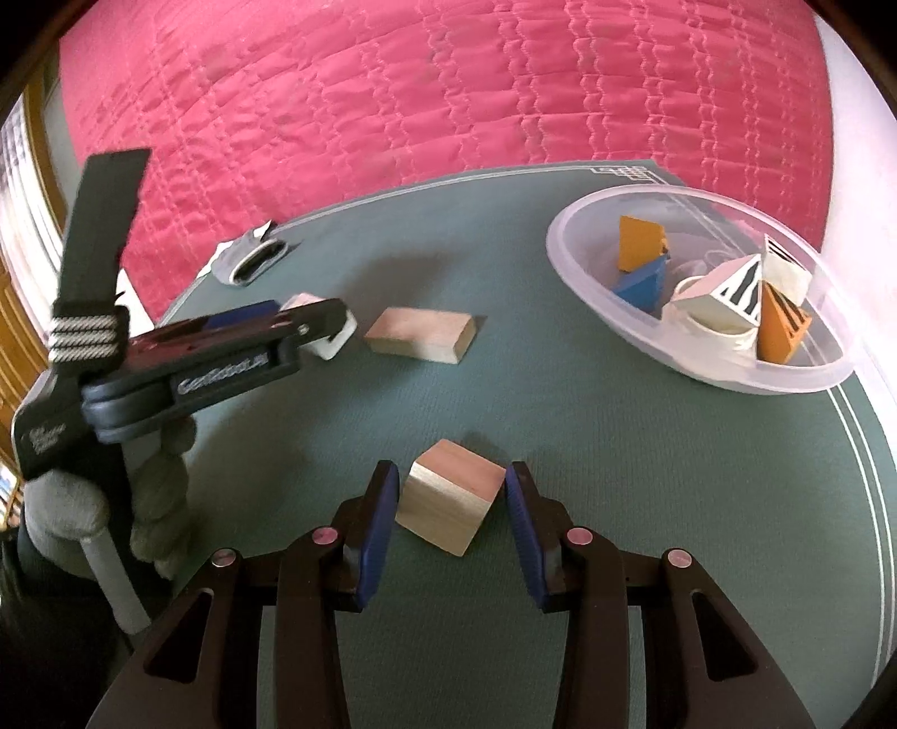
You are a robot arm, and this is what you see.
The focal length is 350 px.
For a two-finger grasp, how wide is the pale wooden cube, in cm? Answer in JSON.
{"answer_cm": 2.9}
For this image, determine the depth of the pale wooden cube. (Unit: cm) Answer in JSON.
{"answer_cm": 11.1}
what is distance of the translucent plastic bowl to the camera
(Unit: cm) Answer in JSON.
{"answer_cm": 16.7}
